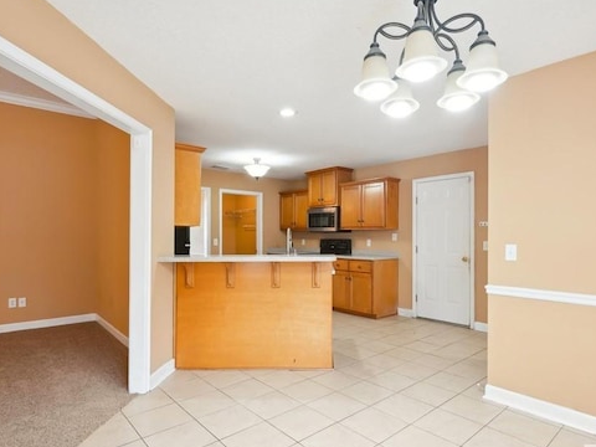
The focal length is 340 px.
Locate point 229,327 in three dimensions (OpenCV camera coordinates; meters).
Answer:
(-0.64, 0.98, 3.24)

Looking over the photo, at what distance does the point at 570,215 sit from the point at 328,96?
2.03m

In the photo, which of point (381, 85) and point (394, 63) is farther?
point (394, 63)

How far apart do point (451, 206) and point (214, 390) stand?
154 inches

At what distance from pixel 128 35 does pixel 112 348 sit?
3183 mm

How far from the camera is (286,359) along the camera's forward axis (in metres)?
3.22

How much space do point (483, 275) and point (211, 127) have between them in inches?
154

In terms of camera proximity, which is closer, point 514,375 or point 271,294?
point 514,375

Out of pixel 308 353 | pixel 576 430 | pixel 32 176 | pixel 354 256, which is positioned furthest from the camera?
pixel 354 256

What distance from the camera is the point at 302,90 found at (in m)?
2.88

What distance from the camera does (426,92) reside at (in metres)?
2.87

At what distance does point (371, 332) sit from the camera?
446cm

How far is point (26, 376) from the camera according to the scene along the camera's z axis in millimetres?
3068

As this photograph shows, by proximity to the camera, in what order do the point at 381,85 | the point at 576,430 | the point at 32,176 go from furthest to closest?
the point at 32,176
the point at 576,430
the point at 381,85

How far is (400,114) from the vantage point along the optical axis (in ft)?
6.17

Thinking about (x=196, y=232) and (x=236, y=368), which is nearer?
(x=236, y=368)

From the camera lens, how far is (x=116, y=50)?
7.53 ft

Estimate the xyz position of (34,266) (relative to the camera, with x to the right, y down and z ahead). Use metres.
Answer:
(-3.29, 0.55, 4.45)

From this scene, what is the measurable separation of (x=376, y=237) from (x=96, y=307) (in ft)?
14.3

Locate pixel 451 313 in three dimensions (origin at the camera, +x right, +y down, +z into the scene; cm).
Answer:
(222, 131, 482)

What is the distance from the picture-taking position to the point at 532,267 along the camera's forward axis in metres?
2.37

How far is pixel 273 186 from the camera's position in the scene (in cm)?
727

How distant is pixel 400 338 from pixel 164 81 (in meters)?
3.71
